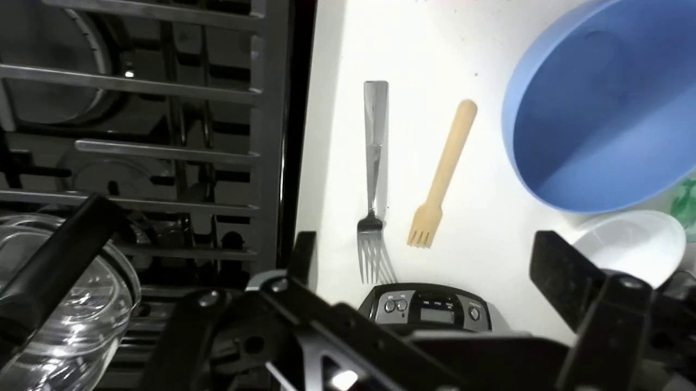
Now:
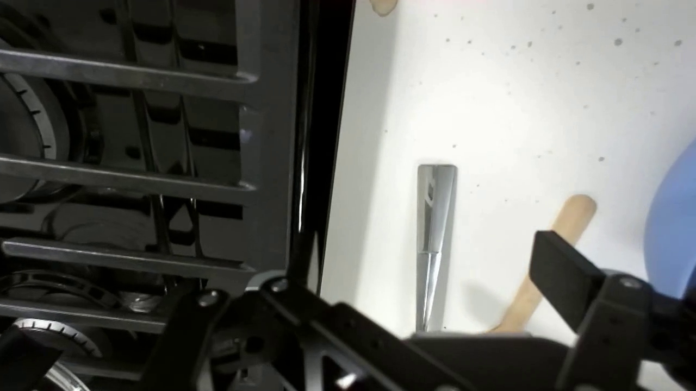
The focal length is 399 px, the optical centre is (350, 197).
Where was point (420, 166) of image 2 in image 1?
[365, 82]
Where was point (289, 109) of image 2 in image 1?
[282, 37]
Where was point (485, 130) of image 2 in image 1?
[404, 55]
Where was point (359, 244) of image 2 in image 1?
[327, 143]
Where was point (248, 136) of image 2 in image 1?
[256, 55]
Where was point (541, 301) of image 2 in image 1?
[450, 181]
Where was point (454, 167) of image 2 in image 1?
[386, 83]
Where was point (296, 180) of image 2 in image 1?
[285, 87]
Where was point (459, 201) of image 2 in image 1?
[391, 107]
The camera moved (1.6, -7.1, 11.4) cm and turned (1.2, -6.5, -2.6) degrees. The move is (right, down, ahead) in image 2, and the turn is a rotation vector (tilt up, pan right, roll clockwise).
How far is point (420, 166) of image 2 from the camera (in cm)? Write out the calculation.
In image 1: (365, 82)
Lens distortion: small
With the camera's turn undone = (365, 82) rotated by (-1.2, 6.5, 2.6) degrees = (416, 92)
Parallax in y = 92 - 166 = -74 px
Pixels from centre = 92 - 197 = -105 px
Depth = (focal length * move down - pixels from centre * move ahead) / parallax = (399 * (-7.1) - (-105) * 11.4) / (-74) = (-2832.9 - (-1197)) / (-74) = -1635.9 / (-74) = 22.1 cm
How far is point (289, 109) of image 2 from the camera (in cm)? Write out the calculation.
In image 1: (282, 37)
Lens distortion: small
With the camera's turn undone = (282, 37) rotated by (-1.2, 6.5, 2.6) degrees = (335, 47)
Parallax in y = 47 - 109 = -62 px
Pixels from centre = 47 - 197 = -150 px
Depth = (focal length * move down - pixels from centre * move ahead) / parallax = (399 * (-7.1) - (-150) * 11.4) / (-62) = (-2832.9 - (-1710)) / (-62) = -1122.9 / (-62) = 18.1 cm
